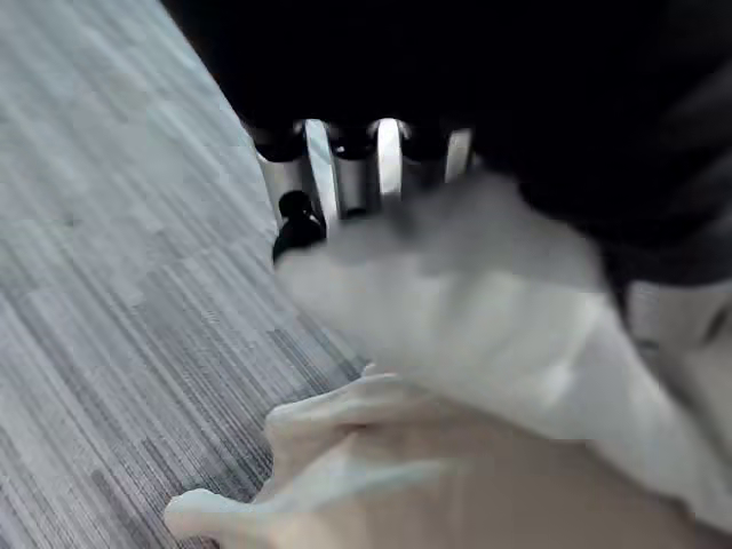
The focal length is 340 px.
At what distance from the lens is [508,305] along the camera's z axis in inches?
2.92

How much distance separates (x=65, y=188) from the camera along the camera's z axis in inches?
29.85

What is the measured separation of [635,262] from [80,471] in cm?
77.1

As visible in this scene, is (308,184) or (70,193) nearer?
(308,184)

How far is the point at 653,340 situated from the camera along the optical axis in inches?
2.94

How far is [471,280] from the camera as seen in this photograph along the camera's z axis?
7.7 centimetres

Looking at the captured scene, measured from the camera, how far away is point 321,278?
0.289 ft

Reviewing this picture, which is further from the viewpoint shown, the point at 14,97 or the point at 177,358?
the point at 14,97

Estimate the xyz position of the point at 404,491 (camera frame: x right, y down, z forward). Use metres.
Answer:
(0.011, 0.081, 0.137)

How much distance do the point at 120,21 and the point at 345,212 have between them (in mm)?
1483

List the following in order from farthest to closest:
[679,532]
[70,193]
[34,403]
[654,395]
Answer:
1. [70,193]
2. [34,403]
3. [679,532]
4. [654,395]

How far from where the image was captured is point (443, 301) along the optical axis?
78mm

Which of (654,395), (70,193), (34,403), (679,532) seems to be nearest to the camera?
(654,395)

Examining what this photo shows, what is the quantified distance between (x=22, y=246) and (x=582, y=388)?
96.9 centimetres

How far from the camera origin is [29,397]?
1.963ft

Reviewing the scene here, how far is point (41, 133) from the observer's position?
800 mm

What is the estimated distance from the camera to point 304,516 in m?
0.143

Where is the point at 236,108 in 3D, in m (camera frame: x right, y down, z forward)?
(-0.026, -0.032, 0.064)

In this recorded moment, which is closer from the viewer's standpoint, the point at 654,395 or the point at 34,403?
the point at 654,395

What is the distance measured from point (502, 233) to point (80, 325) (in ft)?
2.739

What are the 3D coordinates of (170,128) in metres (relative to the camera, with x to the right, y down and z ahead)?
(-0.543, -0.413, 0.927)

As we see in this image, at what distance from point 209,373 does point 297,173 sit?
649mm
